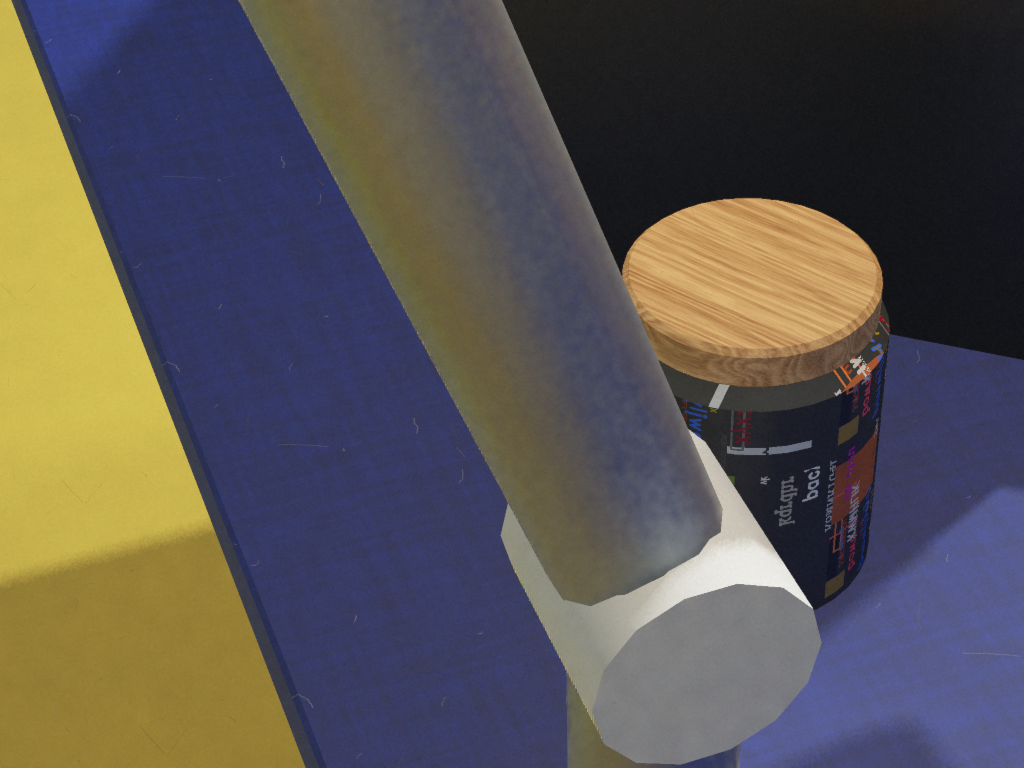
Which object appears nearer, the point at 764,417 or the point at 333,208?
the point at 764,417

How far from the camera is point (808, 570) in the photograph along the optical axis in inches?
29.74

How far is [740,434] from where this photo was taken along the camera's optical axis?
713 mm

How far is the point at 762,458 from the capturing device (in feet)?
2.36

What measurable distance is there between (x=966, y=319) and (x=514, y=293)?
0.44 meters

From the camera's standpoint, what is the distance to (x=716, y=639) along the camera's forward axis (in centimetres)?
54.1

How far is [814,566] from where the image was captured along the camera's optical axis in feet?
2.48

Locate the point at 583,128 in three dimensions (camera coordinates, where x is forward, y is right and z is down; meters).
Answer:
(0.875, 0.027, -0.095)

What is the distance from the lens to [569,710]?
595 millimetres

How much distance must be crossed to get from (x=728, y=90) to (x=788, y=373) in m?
0.17

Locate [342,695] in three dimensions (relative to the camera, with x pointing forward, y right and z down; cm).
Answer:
(75.4, -5.4, 10.0)

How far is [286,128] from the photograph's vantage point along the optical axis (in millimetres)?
1003

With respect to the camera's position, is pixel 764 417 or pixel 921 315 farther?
pixel 921 315

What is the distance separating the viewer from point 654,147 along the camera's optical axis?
2.852 ft

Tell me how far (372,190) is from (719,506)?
0.472 ft

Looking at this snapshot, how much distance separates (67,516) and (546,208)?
1.37 meters

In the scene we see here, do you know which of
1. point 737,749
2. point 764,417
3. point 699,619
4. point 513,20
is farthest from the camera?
point 513,20
